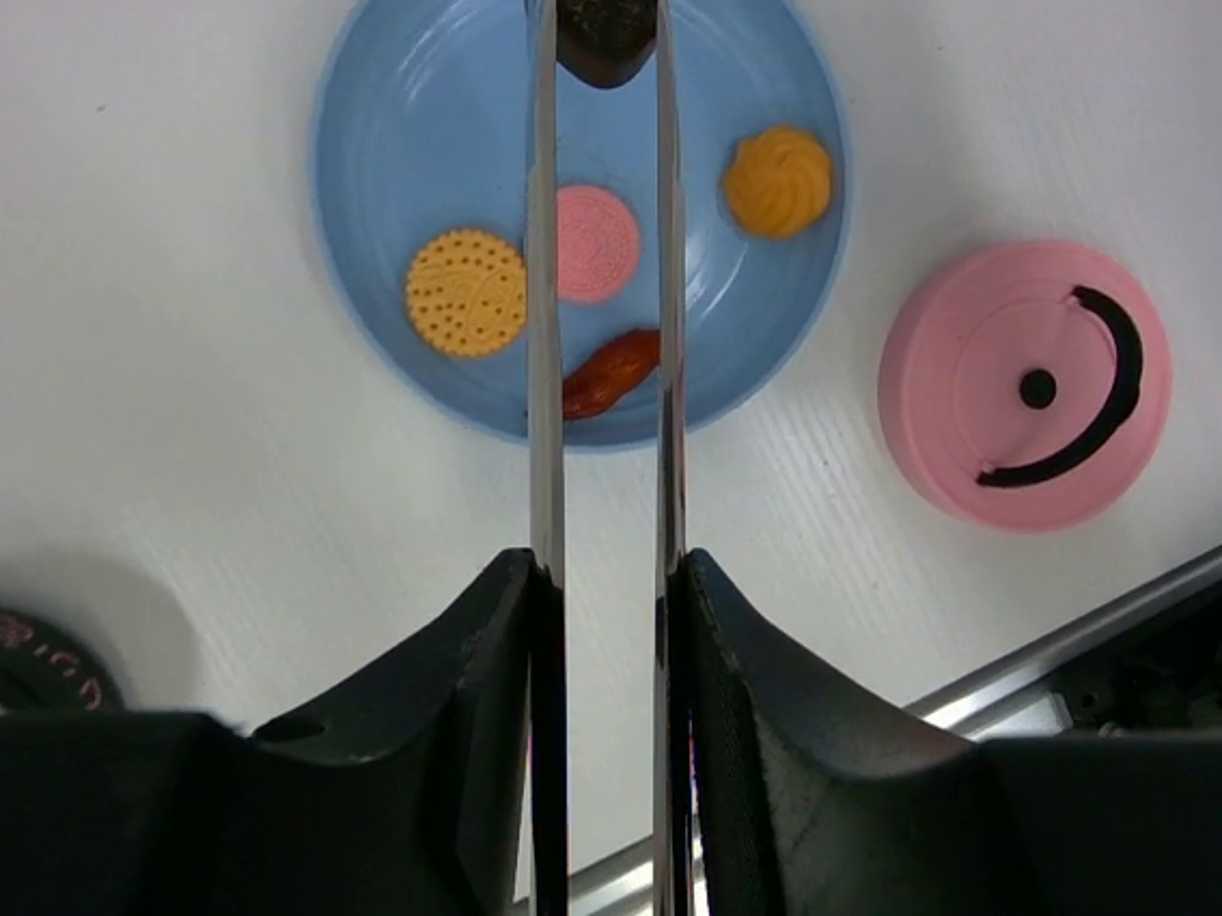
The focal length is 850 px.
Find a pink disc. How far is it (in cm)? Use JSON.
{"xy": [1026, 365], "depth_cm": 34.6}
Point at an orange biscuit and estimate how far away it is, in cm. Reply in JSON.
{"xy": [466, 283], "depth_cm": 31.4}
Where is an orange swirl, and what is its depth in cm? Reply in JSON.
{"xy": [776, 182], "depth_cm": 31.4}
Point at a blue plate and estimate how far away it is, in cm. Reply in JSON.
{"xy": [423, 89], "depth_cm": 31.1}
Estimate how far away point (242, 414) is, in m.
0.33
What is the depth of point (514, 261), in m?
0.32
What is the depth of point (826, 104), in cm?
31.4
